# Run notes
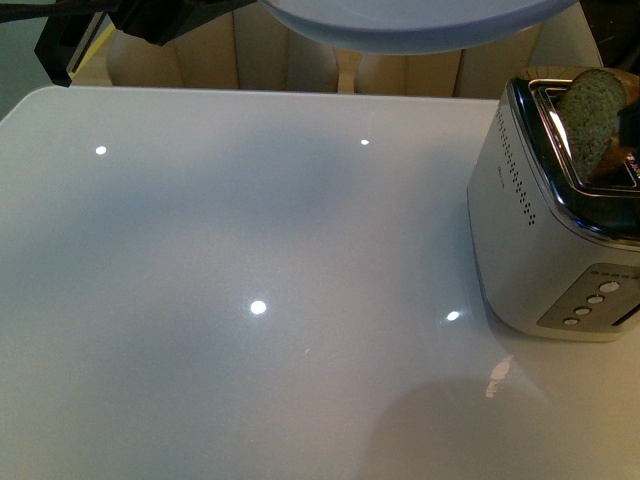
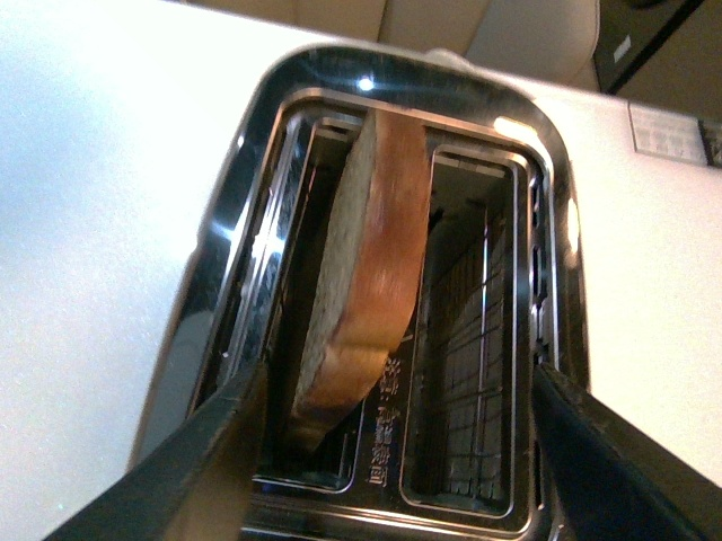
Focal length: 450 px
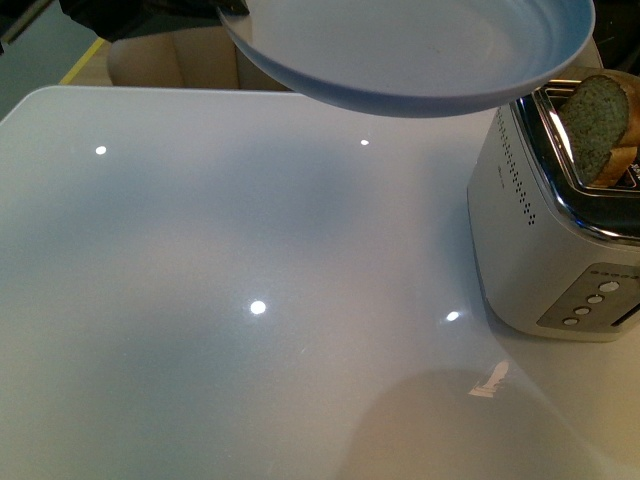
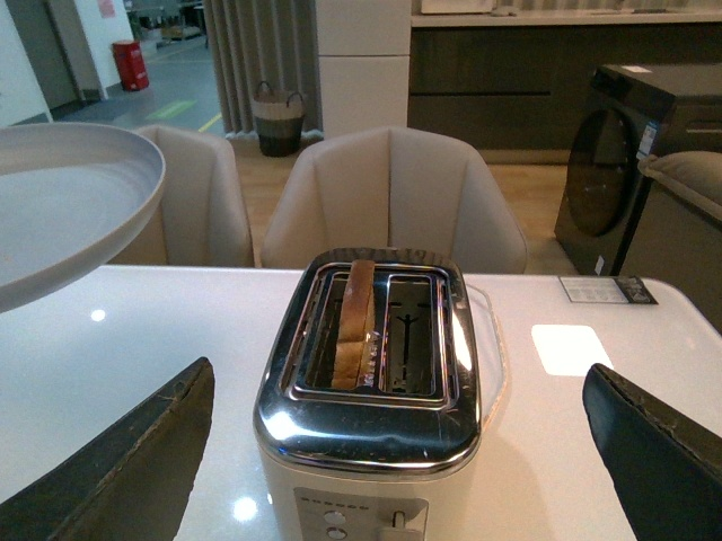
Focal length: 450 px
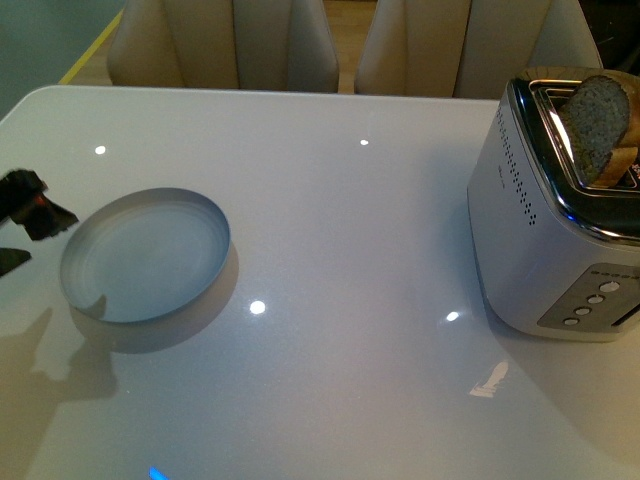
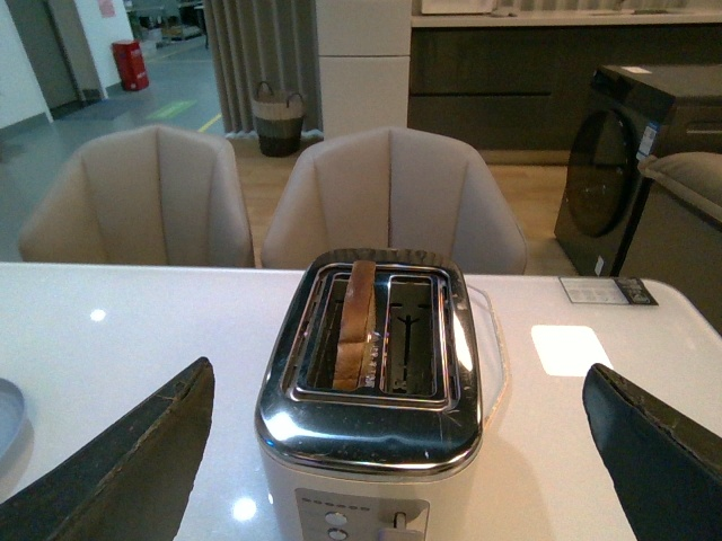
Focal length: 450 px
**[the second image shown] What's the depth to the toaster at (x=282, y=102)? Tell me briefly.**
Depth: 19.5 centimeters.

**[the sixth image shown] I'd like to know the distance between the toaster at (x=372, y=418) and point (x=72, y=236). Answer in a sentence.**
I get 90.9 centimeters.

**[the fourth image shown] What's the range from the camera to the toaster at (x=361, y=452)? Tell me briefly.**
27.2 centimeters.

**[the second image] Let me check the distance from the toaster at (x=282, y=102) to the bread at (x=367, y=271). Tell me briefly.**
Roughly 10.8 centimeters in a straight line.

